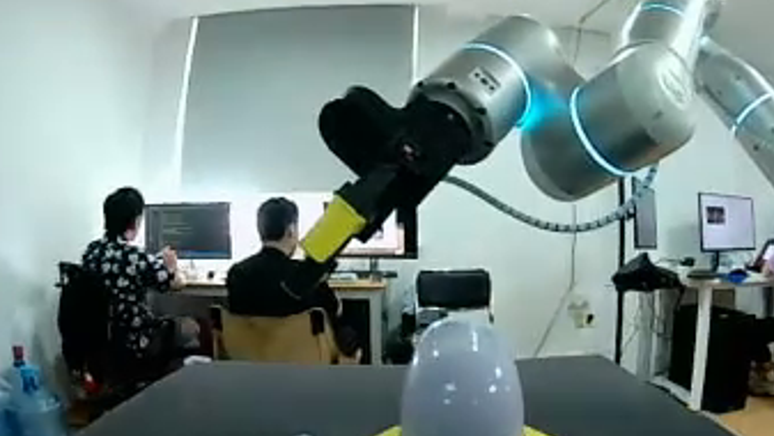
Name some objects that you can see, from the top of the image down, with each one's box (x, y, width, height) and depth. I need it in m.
1. computer monitor: [632, 179, 27, 71], 2.387 m
2. computer monitor: [698, 193, 60, 59], 2.574 m
3. computer monitor: [145, 202, 87, 57], 2.370 m
4. white desk: [149, 278, 239, 85], 2.023 m
5. office chair: [211, 307, 150, 58], 1.631 m

